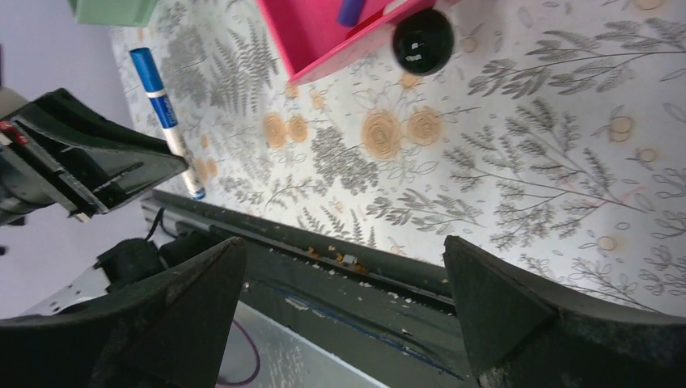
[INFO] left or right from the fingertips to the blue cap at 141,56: Left.
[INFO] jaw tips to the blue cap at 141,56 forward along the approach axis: 16.8 cm.
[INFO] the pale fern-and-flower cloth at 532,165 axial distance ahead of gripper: 7.6 cm.
